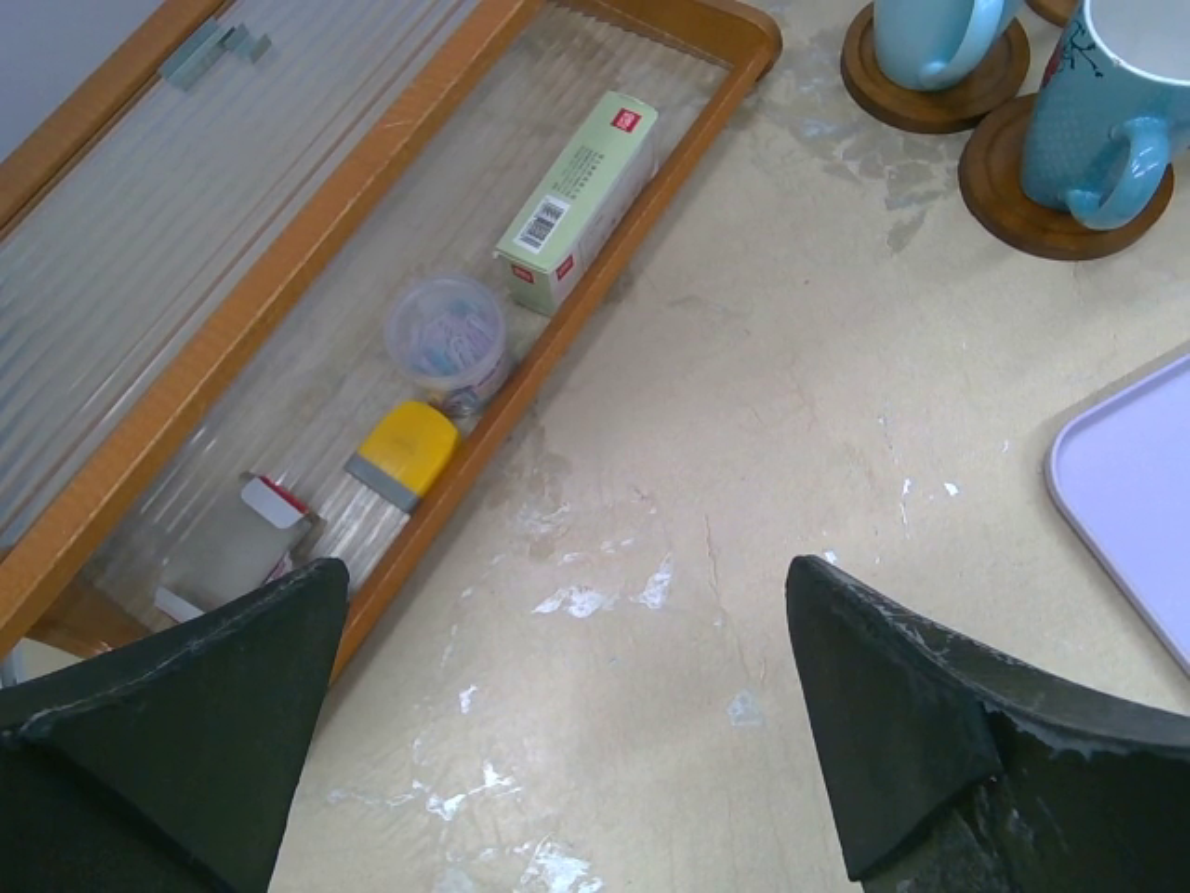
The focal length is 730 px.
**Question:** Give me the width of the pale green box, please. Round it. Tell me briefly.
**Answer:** About 0.04 meters across.

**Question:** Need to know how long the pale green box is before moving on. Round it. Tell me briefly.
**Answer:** Maybe 0.13 meters.

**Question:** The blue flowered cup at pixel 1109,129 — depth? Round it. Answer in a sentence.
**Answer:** It's 0.33 meters away.

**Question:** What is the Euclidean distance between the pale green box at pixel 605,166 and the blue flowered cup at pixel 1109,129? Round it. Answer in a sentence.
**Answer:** I get 0.24 meters.

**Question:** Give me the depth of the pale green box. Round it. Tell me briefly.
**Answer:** 0.38 meters.

